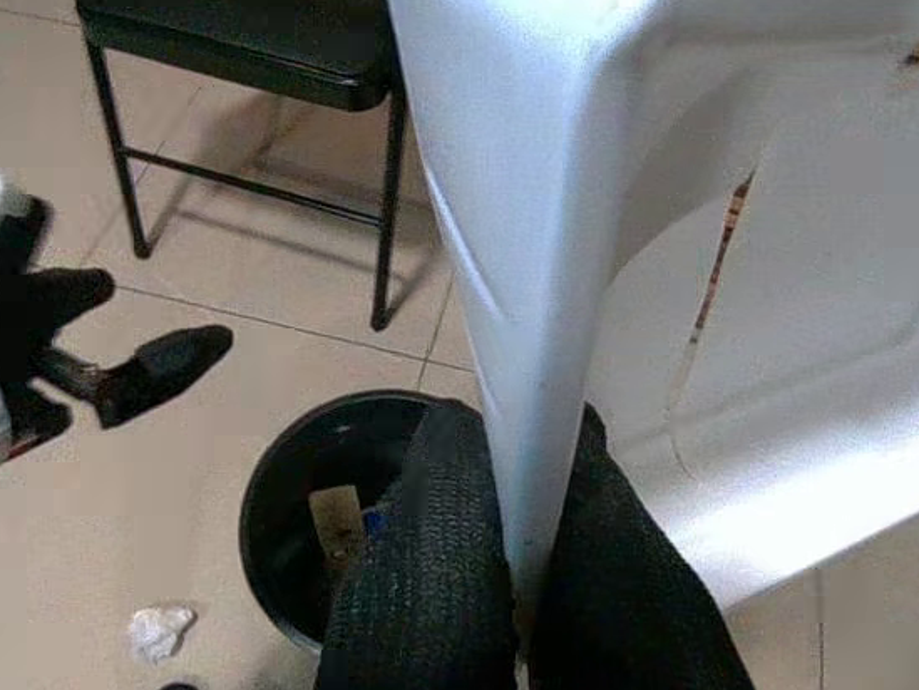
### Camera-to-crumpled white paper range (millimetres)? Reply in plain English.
The camera is 764 mm from the crumpled white paper.

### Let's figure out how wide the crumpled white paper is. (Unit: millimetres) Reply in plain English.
roughly 63 mm

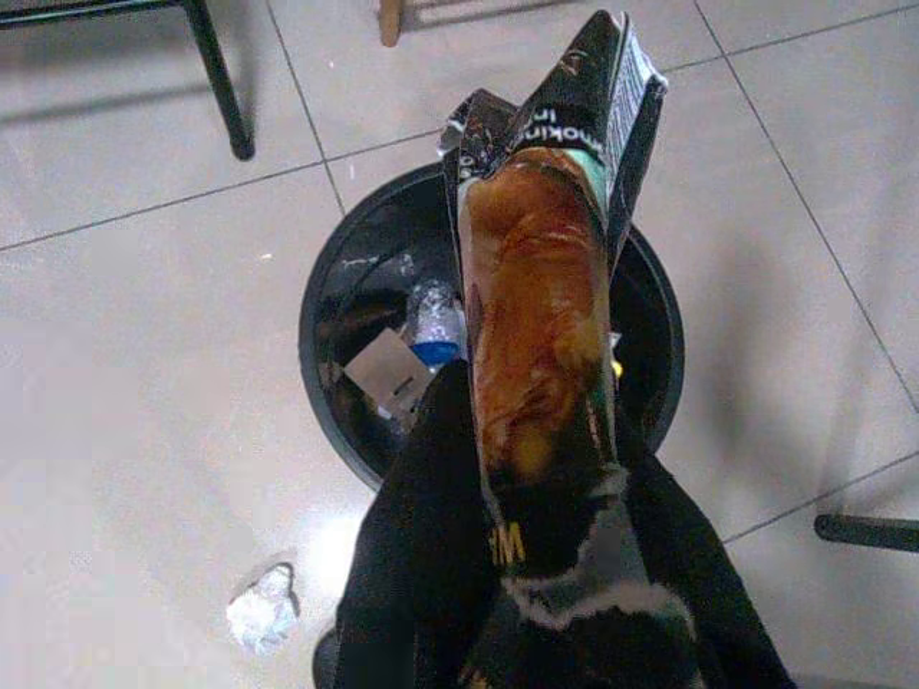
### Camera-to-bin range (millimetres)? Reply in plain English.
The camera is 389 mm from the bin.

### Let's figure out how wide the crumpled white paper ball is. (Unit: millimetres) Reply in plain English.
roughly 64 mm

